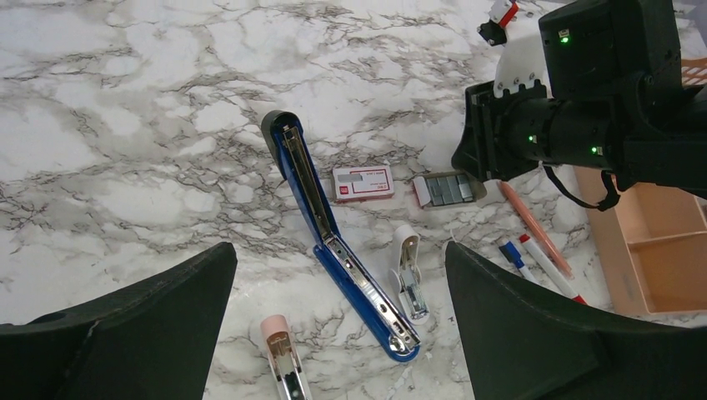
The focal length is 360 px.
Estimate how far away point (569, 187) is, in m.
0.49
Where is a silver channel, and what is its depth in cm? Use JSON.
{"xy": [403, 343], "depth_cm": 36.0}
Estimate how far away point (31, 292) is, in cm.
32.3
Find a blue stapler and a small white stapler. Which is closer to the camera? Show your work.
Blue stapler: at (281, 127), depth ≈ 28.5 cm
Small white stapler: at (403, 274), depth ≈ 38.0 cm
Compare the depths: 28.5 < 38.0
Closer: blue stapler
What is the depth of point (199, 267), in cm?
11.4
